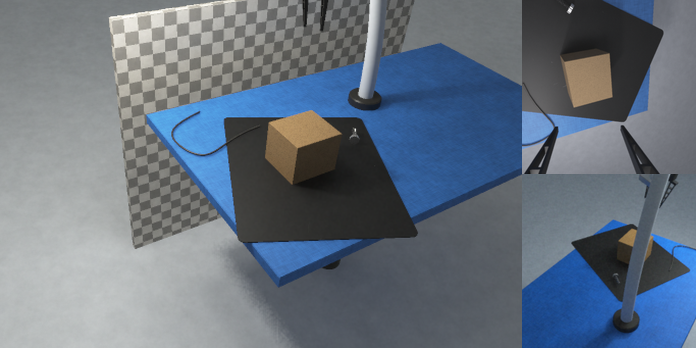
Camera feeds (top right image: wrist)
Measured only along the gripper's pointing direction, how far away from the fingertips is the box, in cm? 20.3 cm
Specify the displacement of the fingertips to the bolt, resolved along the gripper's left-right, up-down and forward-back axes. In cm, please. left 4.9 cm; up 16.6 cm; forward 26.4 cm
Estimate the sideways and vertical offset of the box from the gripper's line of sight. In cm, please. left 0.1 cm; up 0.5 cm
